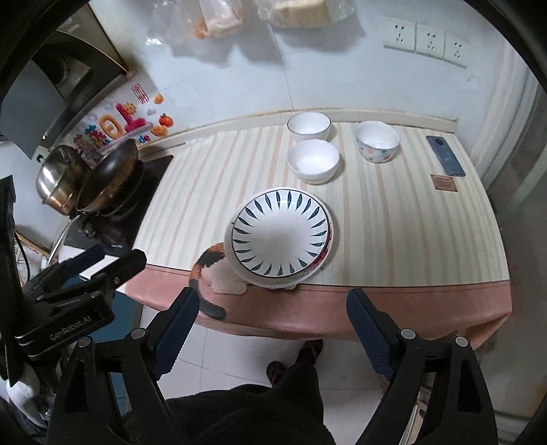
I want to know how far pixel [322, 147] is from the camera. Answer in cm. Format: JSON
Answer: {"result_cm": 46.7}
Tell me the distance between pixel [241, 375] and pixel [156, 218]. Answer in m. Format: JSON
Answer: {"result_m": 0.958}
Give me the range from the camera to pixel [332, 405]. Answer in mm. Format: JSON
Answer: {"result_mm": 802}
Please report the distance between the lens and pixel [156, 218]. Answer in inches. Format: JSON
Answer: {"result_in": 21.7}
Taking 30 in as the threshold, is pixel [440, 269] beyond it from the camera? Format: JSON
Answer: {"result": false}
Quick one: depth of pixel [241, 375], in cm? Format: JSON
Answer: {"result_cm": 99.1}
